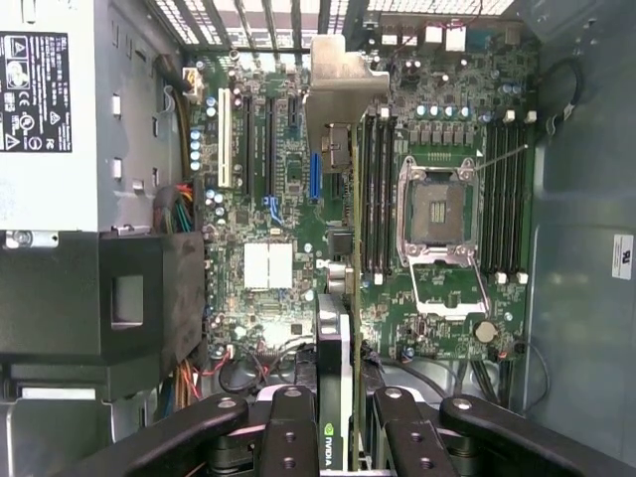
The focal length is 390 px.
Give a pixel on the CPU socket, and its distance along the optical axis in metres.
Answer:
(437, 208), 0.366 metres

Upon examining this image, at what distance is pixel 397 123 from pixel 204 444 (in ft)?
1.07

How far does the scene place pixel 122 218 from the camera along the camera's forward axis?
24.8cm

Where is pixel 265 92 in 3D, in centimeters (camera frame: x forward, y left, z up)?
(35.6, 4.7, 13.7)

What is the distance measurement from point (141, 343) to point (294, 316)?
15.6 cm

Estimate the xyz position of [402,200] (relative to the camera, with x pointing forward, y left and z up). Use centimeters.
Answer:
(36.5, -8.0, 4.0)

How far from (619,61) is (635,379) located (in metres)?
0.22

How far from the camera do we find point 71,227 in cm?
21.7

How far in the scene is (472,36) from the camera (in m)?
0.35

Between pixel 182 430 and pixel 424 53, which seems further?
pixel 424 53

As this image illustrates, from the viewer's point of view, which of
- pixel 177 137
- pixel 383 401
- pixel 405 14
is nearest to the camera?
pixel 383 401

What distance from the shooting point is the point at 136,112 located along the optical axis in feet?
0.87

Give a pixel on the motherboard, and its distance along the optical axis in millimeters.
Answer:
(278, 200), 363 millimeters

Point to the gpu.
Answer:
(334, 440)

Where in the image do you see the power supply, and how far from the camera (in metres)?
[51,100], 0.212 metres

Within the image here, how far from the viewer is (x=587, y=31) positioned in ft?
0.93

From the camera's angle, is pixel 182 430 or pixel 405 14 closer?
pixel 182 430

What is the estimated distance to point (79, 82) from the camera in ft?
0.70

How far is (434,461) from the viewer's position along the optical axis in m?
0.07

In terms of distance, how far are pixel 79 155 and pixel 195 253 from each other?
122 millimetres

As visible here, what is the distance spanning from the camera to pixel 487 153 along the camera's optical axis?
364 mm
